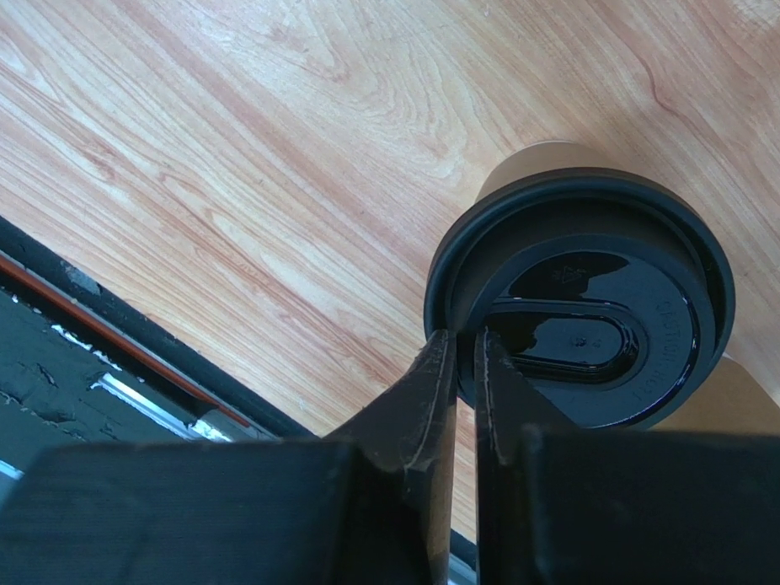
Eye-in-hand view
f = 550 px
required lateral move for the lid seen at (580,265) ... Right.
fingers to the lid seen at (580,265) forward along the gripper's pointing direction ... 1 centimeter.
